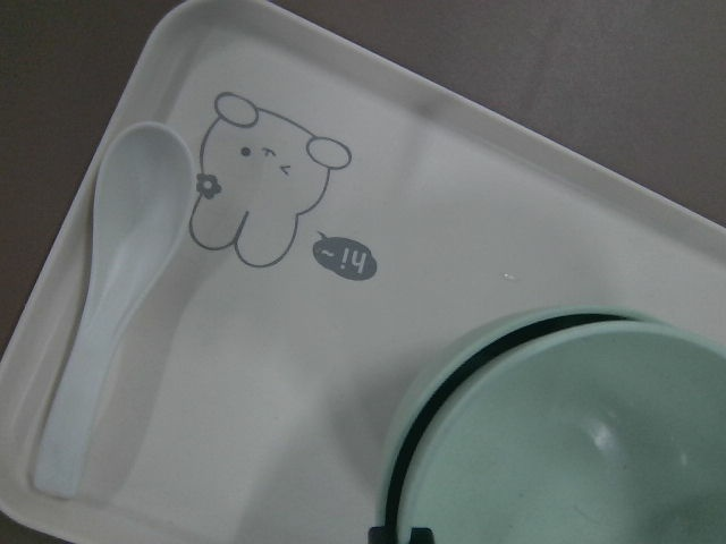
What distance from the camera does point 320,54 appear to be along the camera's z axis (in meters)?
0.216

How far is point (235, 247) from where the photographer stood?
21.4cm

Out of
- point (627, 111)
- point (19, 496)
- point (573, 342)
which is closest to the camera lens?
point (573, 342)

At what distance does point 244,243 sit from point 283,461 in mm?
91

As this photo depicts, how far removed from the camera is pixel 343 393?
0.723 feet

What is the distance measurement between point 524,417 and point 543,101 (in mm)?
137

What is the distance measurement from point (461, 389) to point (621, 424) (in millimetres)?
65

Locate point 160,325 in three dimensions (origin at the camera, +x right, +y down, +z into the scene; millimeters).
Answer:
(-81, 20, 210)

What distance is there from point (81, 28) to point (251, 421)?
0.558 feet

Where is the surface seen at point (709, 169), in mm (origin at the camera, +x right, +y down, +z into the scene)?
(161, -49, 244)

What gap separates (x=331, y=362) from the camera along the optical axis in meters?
0.220

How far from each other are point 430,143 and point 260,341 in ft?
0.360

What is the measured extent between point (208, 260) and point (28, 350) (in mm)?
74

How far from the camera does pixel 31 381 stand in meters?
0.201

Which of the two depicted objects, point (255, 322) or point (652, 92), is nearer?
point (255, 322)

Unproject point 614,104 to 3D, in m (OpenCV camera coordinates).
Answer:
(0.113, -0.077, 0.237)

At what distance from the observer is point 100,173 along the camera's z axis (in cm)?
19.2

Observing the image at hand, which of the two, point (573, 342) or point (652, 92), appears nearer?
point (573, 342)

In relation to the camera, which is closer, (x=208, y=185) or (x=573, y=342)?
(x=573, y=342)

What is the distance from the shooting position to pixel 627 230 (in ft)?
0.779

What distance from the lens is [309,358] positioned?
0.716ft

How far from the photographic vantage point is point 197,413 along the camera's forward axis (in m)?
0.212

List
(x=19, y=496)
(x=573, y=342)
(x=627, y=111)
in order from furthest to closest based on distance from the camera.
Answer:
(x=627, y=111)
(x=19, y=496)
(x=573, y=342)
